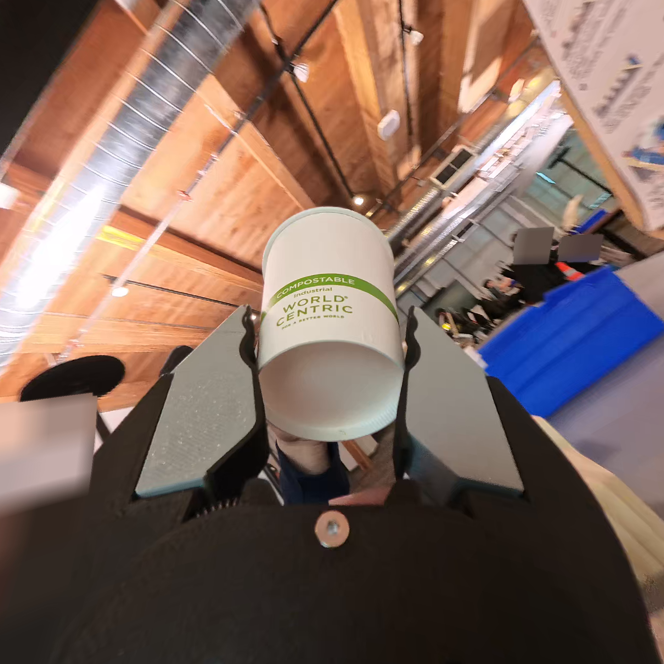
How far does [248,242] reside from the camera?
3736 mm

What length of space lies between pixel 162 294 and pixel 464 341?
11.323ft

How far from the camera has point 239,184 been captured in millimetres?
2985

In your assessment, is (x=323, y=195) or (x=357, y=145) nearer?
(x=357, y=145)

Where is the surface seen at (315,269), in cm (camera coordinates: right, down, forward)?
(-0.7, -2.8, 12.6)

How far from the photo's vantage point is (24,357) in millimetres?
2708

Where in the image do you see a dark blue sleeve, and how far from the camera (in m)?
[311,485], 0.329 m

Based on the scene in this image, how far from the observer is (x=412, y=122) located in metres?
4.089

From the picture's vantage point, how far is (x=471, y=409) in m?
0.078

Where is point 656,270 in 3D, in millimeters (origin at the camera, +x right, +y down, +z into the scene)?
(631, -120, 559)

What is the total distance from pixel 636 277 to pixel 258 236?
3.763 metres

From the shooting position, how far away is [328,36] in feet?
8.149

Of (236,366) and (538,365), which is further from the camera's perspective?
(538,365)

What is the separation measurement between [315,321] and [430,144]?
5.951m

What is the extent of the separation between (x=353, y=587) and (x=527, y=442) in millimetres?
53

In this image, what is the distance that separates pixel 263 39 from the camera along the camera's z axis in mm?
2176

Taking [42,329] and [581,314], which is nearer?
[581,314]

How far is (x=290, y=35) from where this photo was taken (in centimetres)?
229.1
